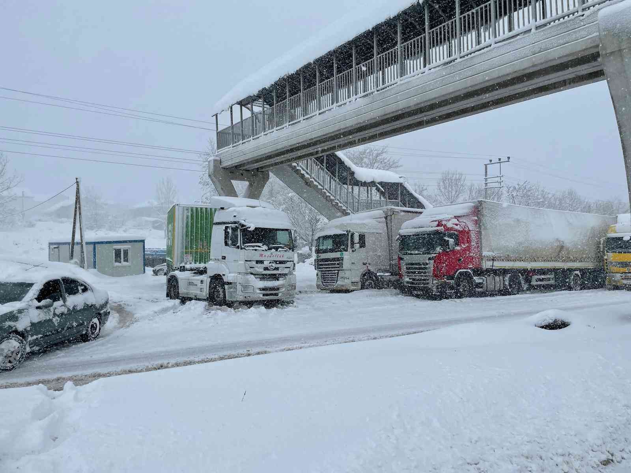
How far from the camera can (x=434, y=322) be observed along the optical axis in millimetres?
10852

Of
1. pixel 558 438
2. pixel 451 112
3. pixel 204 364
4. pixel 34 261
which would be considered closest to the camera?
pixel 558 438

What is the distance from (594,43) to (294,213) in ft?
112

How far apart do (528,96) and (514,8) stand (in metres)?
4.13

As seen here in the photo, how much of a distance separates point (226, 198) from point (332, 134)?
5.88 meters

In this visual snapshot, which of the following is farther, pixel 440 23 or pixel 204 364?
pixel 440 23

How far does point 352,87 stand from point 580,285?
47.1 feet

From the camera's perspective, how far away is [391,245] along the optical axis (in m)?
19.6

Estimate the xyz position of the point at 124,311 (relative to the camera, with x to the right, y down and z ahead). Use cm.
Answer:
(-578, 228, 1341)

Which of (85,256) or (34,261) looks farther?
(85,256)

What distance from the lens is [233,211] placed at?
1346 centimetres

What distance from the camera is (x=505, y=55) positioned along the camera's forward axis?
1212cm

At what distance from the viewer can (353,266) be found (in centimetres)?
1794

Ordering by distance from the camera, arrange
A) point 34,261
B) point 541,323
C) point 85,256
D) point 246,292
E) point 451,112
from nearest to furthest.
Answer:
point 541,323 → point 34,261 → point 246,292 → point 451,112 → point 85,256

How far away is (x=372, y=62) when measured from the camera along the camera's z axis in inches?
703

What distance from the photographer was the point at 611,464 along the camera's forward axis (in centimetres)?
391

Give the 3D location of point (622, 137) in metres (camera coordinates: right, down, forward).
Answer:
(7.37, -2.38, 10.63)

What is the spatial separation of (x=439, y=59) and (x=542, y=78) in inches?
124

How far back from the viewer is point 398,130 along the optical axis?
1786cm

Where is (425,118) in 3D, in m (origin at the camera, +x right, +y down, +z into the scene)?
(4.05, -4.34, 16.31)

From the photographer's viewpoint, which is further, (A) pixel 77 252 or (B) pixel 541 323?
(A) pixel 77 252

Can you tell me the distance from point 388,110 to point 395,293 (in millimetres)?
7253

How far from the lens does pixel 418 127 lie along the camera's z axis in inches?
686
